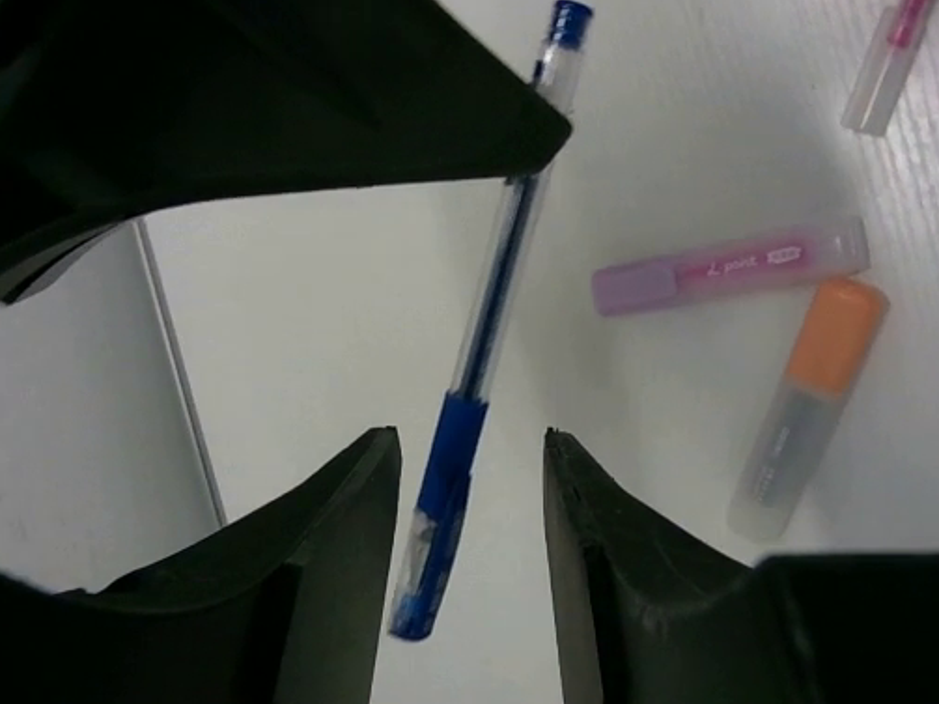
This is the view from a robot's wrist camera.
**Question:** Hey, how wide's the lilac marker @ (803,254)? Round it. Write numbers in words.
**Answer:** two centimetres

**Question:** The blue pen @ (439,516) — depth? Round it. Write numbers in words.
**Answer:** seventeen centimetres

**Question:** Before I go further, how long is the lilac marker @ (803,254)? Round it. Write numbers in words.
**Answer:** twelve centimetres

